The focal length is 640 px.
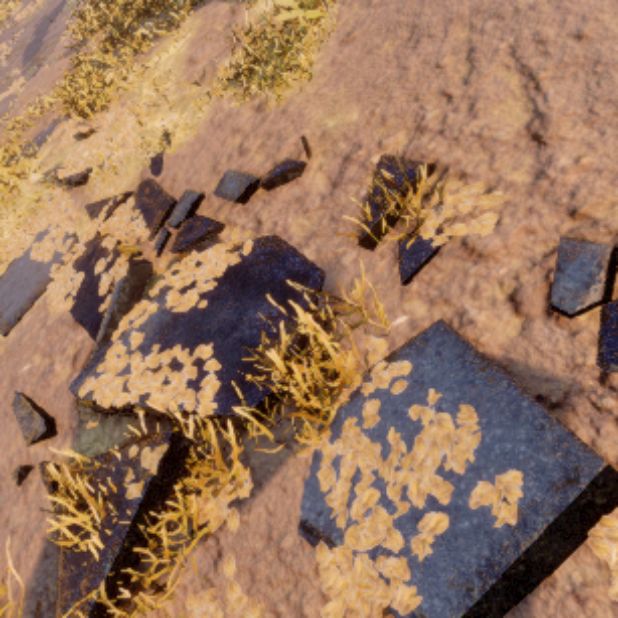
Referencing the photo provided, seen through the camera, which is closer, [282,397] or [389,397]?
[389,397]

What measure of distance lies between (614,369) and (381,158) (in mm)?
3081

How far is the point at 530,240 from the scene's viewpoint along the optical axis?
500 cm

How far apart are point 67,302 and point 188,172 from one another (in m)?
2.32

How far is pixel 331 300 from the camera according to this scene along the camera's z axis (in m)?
5.80

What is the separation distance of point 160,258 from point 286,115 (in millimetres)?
2422

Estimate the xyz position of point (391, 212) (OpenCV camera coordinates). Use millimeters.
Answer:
(728, -906, 5750)

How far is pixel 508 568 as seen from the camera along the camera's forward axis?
3.81 m

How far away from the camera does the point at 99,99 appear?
1158 cm

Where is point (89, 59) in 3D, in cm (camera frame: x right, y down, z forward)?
(-484, -551, 1315)

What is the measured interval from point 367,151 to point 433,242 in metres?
1.71

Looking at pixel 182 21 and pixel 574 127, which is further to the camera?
pixel 182 21

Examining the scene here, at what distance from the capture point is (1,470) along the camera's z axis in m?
7.08

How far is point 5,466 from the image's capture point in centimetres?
709

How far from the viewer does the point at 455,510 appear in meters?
4.15

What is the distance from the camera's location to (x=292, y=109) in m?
7.98

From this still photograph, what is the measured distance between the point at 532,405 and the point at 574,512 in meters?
0.62

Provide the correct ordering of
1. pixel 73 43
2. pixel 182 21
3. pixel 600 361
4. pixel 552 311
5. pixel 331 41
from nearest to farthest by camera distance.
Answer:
pixel 600 361 < pixel 552 311 < pixel 331 41 < pixel 182 21 < pixel 73 43

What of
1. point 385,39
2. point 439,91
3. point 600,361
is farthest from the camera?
point 385,39

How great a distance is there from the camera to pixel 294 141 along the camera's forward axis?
24.7 ft

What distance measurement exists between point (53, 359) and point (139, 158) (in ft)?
10.8

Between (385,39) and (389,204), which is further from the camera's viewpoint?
(385,39)

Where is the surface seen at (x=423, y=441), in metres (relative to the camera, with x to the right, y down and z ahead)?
(0.73, 0.81, 4.50)
